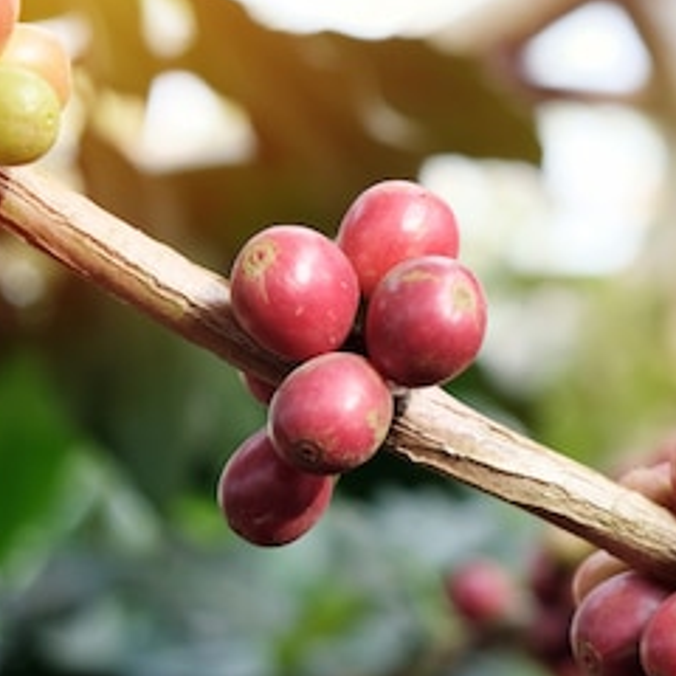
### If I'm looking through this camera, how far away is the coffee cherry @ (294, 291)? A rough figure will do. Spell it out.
twenty-nine centimetres

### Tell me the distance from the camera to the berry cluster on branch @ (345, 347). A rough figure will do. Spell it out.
thirty-one centimetres

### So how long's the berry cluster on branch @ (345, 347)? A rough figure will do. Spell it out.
four centimetres

